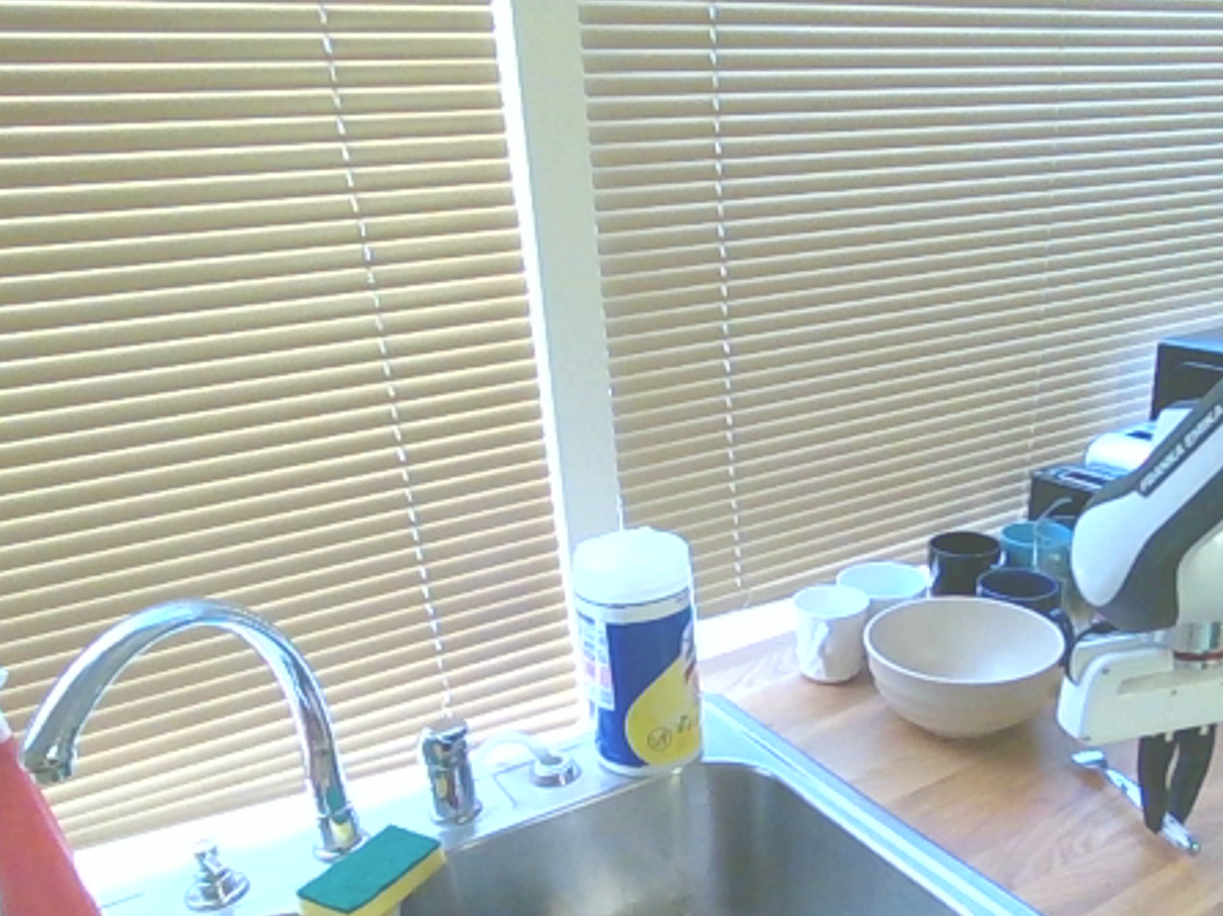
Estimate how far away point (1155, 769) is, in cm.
85.2
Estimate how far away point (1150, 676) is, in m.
0.811
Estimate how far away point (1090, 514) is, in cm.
68.9
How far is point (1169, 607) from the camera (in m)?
0.666
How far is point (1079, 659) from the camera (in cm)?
80.6
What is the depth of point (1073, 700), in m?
0.810
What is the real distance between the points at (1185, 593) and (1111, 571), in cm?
4.5
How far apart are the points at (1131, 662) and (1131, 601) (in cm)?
15.1
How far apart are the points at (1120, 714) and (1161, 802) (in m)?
0.103
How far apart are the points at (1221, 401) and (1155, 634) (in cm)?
26.7
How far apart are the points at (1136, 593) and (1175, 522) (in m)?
0.061
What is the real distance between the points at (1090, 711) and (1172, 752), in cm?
9.5
